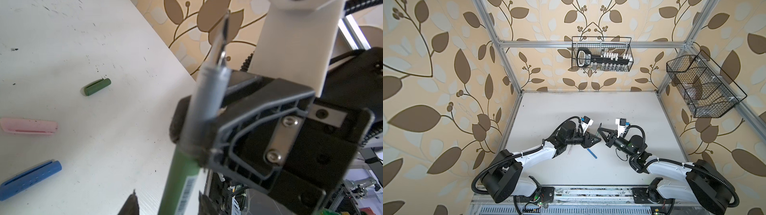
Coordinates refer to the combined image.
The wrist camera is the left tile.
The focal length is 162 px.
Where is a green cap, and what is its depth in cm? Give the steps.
Pixel: (96, 87)
Opposite edges: (84, 92), (109, 78)
Size in the image = sqrt((109 - 84)^2 + (92 - 78)^2) = 29 px
Actual size ≈ 5.5 cm
Distance = focal length * actual size / size in the image = 162 * 5.5 / 29 = 30.7 cm
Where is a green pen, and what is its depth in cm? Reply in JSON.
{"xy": [179, 187], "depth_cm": 6.3}
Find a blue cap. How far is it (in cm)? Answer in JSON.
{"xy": [29, 180], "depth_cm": 17.9}
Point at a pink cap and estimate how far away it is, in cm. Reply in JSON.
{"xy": [28, 126], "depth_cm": 20.7}
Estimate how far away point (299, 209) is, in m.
0.10
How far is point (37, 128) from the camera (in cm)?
21.3
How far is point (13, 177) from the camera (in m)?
0.18
